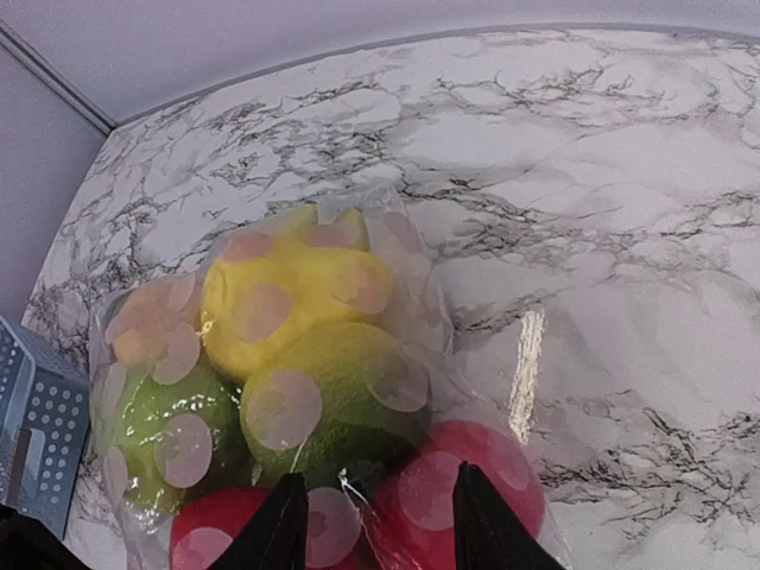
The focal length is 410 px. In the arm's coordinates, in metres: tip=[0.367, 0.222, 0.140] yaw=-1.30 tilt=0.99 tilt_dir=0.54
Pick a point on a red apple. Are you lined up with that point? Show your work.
Red apple: pixel (410, 521)
Spot straight below the gripper: (415, 483)
Error right in the picture ≈ -0.001 m
Error up in the picture ≈ -0.012 m
Picture right, in the arm's axes = (cos(yaw), sin(yaw)) = (cos(-1.30), sin(-1.30)) = (0.267, -0.964)
Picture up, in the arm's axes = (-sin(yaw), cos(yaw)) = (0.964, 0.267)
Move = error right × picture right + error up × picture up = -0.001 × (0.267, -0.964) + (-0.012) × (0.964, 0.267) = (-0.012, -0.002) m
New position = tip + move = (0.367, 0.222) + (-0.012, -0.002) = (0.355, 0.220) m
Distance to move = √((-0.012)² + (-0.002)²) = 0.012 m
Lined up (within 0.02 m)? 0.012 < 0.02, so yes
